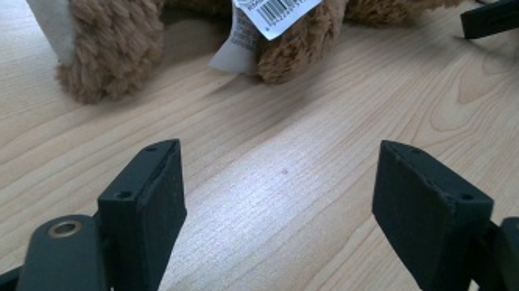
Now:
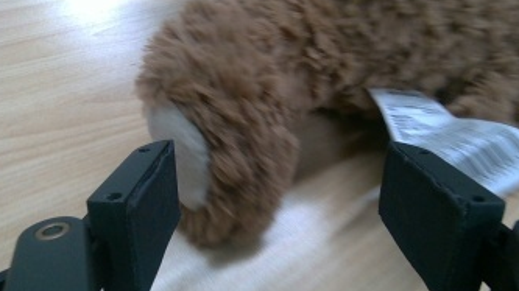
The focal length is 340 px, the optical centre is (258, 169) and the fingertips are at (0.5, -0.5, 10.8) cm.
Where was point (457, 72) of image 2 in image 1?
out of view
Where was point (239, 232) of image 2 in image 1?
[113, 82]
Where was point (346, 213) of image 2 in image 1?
[213, 85]
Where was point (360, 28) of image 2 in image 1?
out of view
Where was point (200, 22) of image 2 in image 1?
out of view
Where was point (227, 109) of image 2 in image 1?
out of view
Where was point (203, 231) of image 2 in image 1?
[78, 77]
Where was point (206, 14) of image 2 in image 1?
out of view
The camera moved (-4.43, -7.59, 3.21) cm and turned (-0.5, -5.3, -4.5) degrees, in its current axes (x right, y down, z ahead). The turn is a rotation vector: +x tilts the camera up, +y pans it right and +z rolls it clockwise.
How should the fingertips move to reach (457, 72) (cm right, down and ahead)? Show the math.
In image 1: out of view, so can't triangulate
Depth by eye: about 17.5 cm
Right of the camera = (x - centre x) * depth / focal length = (457 - 258) * 17.5 / 340 = 10.2 cm
Down from the camera = (y - centre y) * depth / focal length = (72 - 169) * 17.5 / 340 = -5.0 cm
Offset = (right, down, depth) - fingertips = (10.2, -5.0, 17.5) - (0.5, -0.5, 10.8) = (9.7, -4.5, 6.7) cm
Would the fingertips close on that exact spot? no
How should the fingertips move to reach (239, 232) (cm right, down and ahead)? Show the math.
In image 1: (113, 82)
Lens distortion: small
Corrected for the turn = (113, 82) rotated by (0.5, 5.3, 4.5) degrees = (156, 72)
Disparity in y = 72 - 232 = -160 px
Pixels from centre = 72 - 169 = -97 px
Depth = (focal length * move down - pixels from centre * move ahead) / disparity = (340 * (-7.59) - (-97) * 3.21) / (-160) = (-2580.6 - (-311.37)) / (-160) = -2269.23 / (-160) = 14.2 cm
Right of the camera = (x - centre x) * depth / focal length = (239 - 258) * 14.2 / 340 = -0.8 cm
Down from the camera = (y - centre y) * depth / focal length = (232 - 169) * 14.2 / 340 = 2.6 cm
Offset = (right, down, depth) - fingertips = (-0.8, 2.6, 14.2) - (0.5, -0.5, 10.8) = (-1.3, 3.1, 3.4) cm
Would the fingertips close on that exact spot? no
